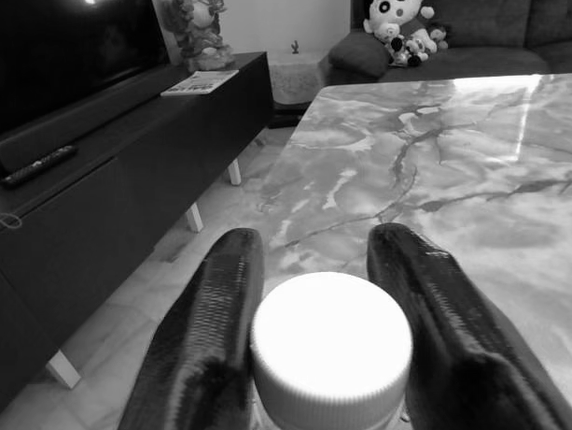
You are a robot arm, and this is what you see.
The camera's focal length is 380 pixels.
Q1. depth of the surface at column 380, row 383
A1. The surface at column 380, row 383 sits 5.8 centimeters from the camera.

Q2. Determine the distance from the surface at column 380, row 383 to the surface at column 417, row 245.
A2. Going straight from the surface at column 380, row 383 to the surface at column 417, row 245 covers 3.1 centimeters.

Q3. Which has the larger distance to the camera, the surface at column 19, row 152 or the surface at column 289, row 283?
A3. Between the surface at column 19, row 152 and the surface at column 289, row 283, the object deeper in the scene is the surface at column 19, row 152.

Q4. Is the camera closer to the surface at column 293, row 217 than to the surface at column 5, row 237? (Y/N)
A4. Y

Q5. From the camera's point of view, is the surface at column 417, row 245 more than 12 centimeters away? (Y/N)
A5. N

